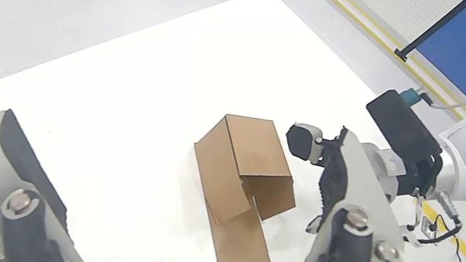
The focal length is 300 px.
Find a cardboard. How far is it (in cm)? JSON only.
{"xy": [246, 150], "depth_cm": 35.9}
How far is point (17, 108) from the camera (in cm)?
34.1
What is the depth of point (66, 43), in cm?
123.1
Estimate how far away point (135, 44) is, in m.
0.48
